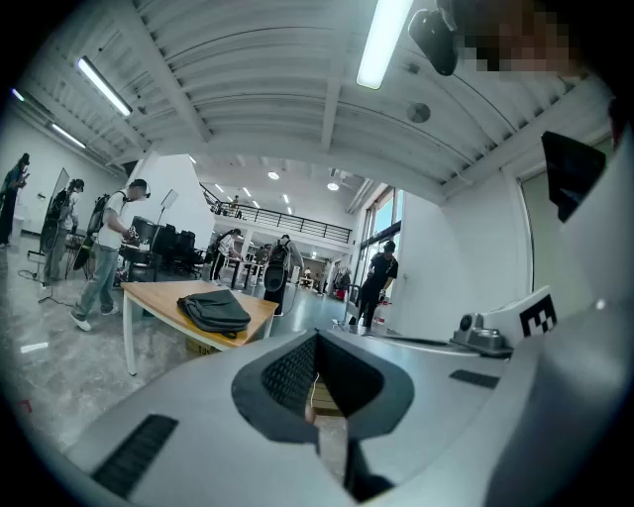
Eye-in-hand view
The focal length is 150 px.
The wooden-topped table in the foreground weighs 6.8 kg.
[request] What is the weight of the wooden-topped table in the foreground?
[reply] The wooden-topped table weighs 6.8 kg.
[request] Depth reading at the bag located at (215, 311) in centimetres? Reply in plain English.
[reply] Somewhere near 76 cm.
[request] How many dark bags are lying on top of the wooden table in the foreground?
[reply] Just one
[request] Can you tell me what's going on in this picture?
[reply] A fisheye view past a grey gripper shows several people standing around a bright, high-ceilinged indoor space, with a dark bag on a wooden-topped table nearby.
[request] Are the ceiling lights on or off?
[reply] On
